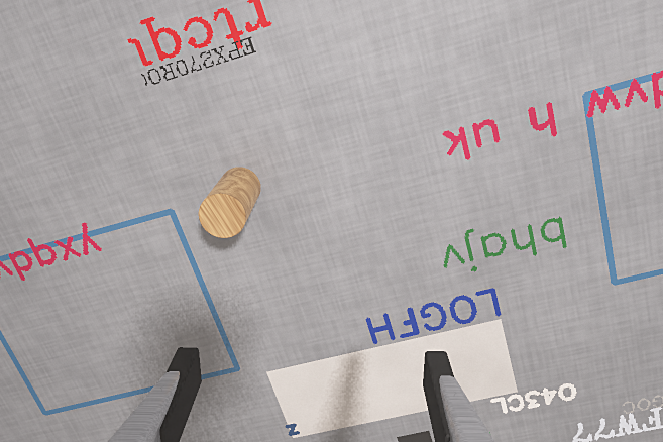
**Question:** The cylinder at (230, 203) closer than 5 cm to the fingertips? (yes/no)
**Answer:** no

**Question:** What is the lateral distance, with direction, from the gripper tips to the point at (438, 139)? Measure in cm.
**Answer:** Best guess: 5.9 cm to the right.

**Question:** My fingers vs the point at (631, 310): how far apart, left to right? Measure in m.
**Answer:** It comes to 0.174 m to the right.

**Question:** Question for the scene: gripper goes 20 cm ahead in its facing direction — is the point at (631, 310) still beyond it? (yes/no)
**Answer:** no

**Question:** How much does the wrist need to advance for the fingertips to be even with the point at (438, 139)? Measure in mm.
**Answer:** 129 mm forward.

